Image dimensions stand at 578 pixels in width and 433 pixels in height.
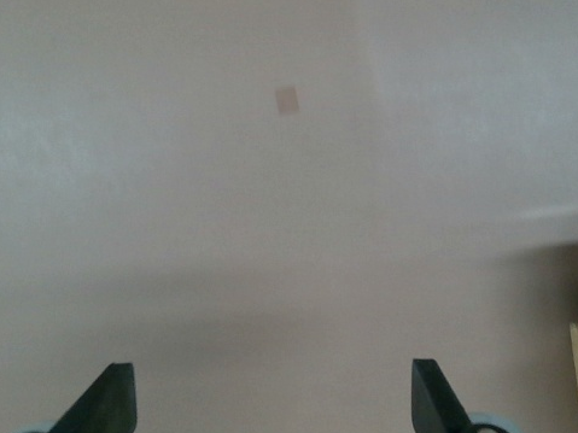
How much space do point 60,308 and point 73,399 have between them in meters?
0.114

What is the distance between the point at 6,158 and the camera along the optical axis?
57.2 centimetres

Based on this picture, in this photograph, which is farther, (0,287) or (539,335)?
(0,287)

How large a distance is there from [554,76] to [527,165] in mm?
103

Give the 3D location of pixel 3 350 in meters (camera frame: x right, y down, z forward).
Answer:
(-0.352, 0.165, 0.594)

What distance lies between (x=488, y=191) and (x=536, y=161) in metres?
0.063

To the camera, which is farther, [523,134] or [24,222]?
[24,222]

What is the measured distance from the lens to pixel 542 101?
19.82 inches

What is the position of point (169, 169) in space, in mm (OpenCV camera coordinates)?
(-140, -56, 553)

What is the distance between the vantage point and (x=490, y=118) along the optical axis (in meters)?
0.511

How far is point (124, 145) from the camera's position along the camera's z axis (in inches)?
21.87

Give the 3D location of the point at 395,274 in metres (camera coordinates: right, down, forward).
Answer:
(0.122, 0.066, 0.537)

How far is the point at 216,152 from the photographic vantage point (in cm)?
54.5

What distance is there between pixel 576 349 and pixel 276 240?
358 mm

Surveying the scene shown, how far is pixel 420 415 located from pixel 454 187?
0.421 metres

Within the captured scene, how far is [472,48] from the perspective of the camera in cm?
50.6

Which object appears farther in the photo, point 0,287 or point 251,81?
point 0,287

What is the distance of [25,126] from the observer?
1.856 feet

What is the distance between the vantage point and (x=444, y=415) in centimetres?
11.7

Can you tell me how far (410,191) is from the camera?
1.729 feet

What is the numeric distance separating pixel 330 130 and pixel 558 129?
25.5cm
